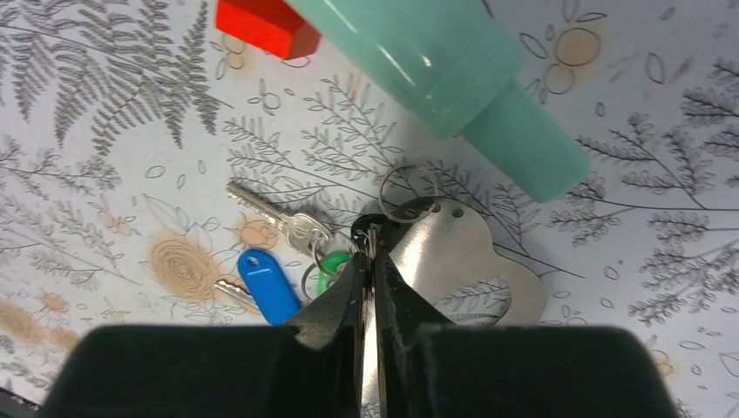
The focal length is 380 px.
**Question:** I'm aiming for the blue tag: left or right from here?
**Answer:** left

**Question:** Is the red cap at a distance of less than 4 cm from the tips of the gripper fingers?
**Answer:** no

**Question:** Measured only along the gripper's pointing direction, how far away from the fingertips is the blue tag?
**Answer:** 1.4 cm

